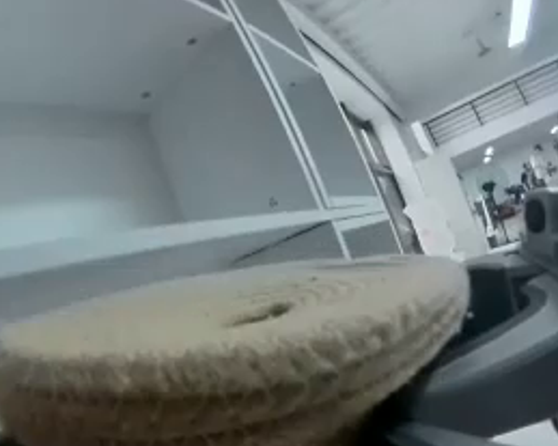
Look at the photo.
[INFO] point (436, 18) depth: 2805 mm.
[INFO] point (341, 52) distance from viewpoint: 2549 mm.
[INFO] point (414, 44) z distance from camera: 3154 mm.
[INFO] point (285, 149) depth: 426 mm.
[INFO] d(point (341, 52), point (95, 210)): 2629 mm.
